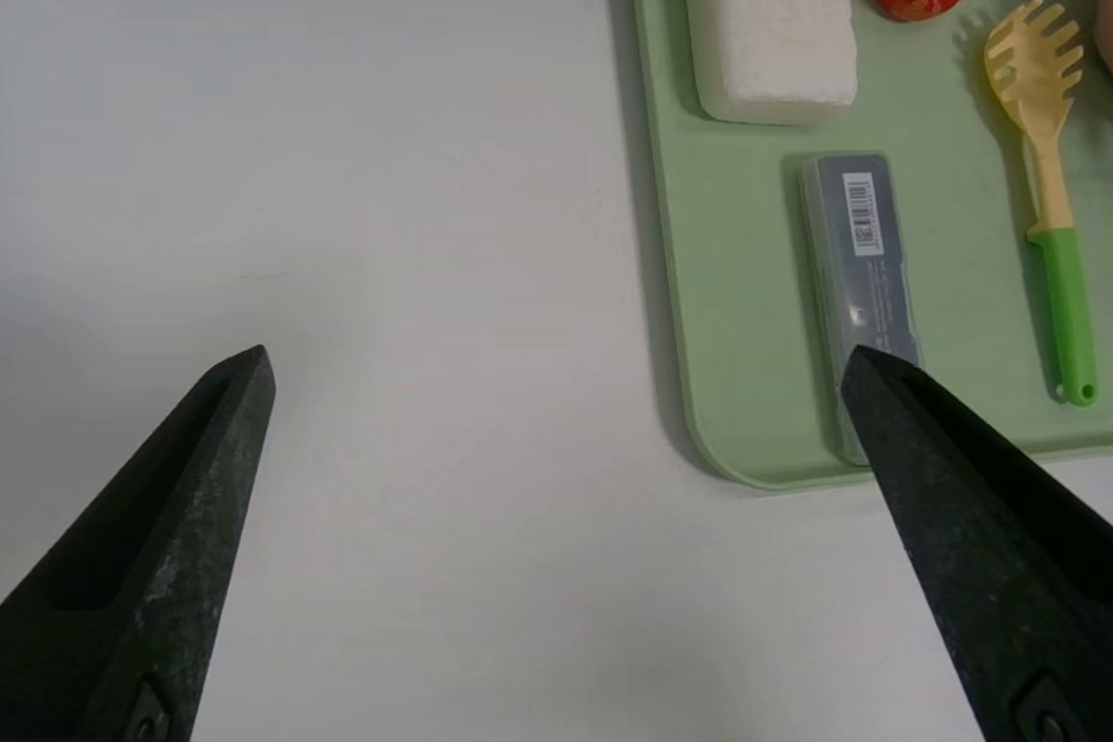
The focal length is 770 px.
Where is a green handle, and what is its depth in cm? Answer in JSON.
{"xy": [1057, 243], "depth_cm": 32.7}
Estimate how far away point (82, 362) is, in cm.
25.9
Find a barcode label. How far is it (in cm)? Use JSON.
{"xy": [857, 180], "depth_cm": 30.9}
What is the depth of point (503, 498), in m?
0.28
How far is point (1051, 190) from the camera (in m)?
0.33
